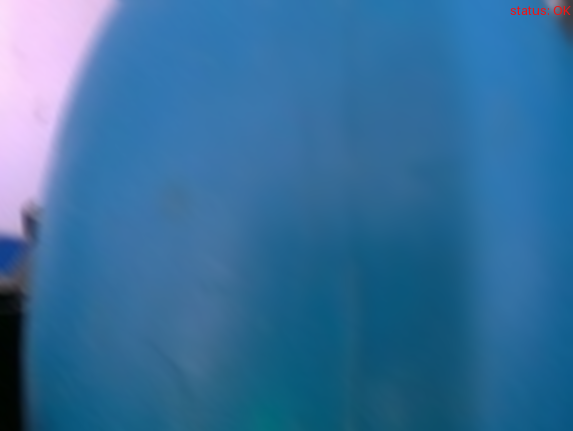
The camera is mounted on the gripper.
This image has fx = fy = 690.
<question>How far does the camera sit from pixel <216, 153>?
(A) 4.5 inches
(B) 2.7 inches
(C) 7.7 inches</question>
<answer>(B) 2.7 inches</answer>
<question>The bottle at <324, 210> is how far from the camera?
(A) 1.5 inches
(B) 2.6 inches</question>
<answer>(B) 2.6 inches</answer>
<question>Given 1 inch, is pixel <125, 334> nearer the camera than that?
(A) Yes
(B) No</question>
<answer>(B) No</answer>
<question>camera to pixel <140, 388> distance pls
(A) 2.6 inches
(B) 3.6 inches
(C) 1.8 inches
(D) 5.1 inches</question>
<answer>(A) 2.6 inches</answer>
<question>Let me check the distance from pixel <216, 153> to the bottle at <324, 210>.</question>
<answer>0.5 inches</answer>
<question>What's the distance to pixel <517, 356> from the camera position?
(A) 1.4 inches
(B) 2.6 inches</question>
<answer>(B) 2.6 inches</answer>
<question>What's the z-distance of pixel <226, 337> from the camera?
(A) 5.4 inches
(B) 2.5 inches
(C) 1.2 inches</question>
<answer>(B) 2.5 inches</answer>
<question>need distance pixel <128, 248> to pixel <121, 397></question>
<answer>0.6 inches</answer>
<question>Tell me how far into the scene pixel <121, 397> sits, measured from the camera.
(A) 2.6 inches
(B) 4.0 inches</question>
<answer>(A) 2.6 inches</answer>
